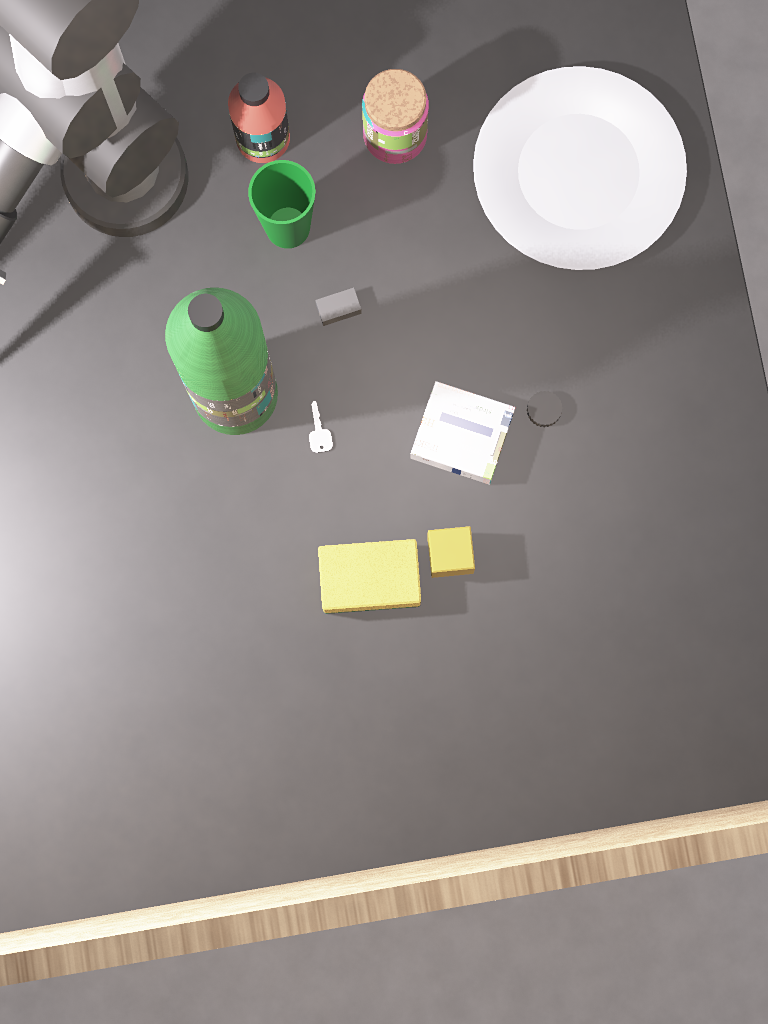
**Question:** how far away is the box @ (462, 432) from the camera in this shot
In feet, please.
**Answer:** 6.1

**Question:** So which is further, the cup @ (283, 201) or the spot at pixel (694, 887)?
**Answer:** spot at pixel (694, 887)

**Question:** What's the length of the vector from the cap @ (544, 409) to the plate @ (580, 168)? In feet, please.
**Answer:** 0.9

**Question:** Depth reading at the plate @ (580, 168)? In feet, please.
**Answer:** 6.3

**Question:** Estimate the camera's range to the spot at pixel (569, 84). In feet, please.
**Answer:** 6.3

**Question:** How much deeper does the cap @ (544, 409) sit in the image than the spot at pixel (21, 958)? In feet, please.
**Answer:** 2.2

